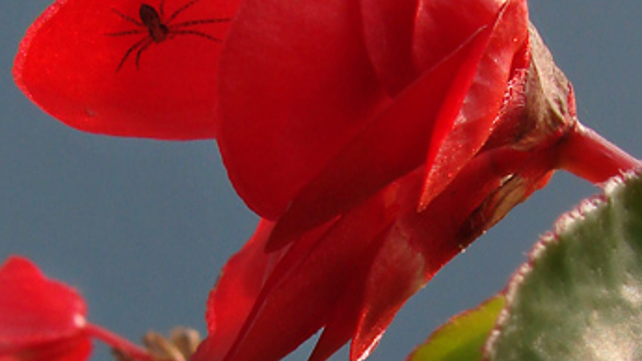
What depth would a depth sensor at the camera report for the spider near column 160, row 26?
about 121 mm
Range to the surface at column 535, row 285?
about 91 mm
Need depth of the red petal near column 298, row 54 from the camera.
about 99 mm
Depth of the red flower cluster near column 321, row 99 from the viewer?
about 102 mm
what is distance between the spider near column 160, row 26 and the red petal near column 298, row 54
about 25 mm
The red flower cluster near column 321, row 99 from the surface at column 298, row 278, distance?
about 14 mm
Work out how far the surface at column 121, row 58 is from the camera's viewpoint.
about 122 mm
Looking at this photo, what's the depth of the surface at column 298, row 278?
about 104 mm
